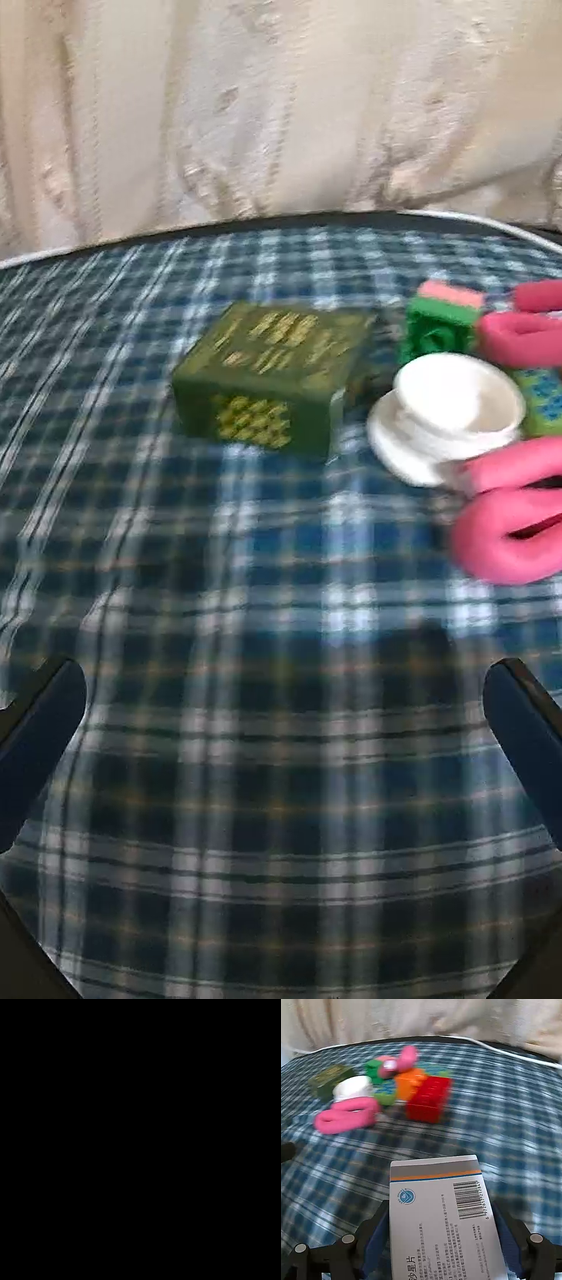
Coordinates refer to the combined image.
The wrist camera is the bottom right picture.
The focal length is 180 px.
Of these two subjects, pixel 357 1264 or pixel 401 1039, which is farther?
pixel 401 1039

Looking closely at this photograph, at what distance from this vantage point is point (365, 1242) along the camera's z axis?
0.070m

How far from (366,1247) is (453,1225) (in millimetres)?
49

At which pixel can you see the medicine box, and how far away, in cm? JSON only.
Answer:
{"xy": [442, 1230], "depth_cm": 8.9}

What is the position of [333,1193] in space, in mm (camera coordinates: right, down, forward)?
(-79, 45, 140)

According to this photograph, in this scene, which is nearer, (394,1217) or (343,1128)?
(394,1217)

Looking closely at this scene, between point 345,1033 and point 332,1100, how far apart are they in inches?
14.89

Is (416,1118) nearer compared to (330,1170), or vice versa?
(330,1170)

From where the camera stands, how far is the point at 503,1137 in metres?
0.163

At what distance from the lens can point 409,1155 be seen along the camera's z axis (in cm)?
16.0

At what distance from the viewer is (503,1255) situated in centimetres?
7.3

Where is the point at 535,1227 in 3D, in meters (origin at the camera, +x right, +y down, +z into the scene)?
(0.083, 0.064, 0.100)

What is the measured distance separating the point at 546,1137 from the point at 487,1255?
0.145 meters

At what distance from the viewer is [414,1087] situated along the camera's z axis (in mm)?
202

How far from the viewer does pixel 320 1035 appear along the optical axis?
1.542ft

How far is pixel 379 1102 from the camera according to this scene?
213mm

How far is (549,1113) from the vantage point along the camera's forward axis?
0.184 meters

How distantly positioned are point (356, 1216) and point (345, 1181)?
0.120 feet
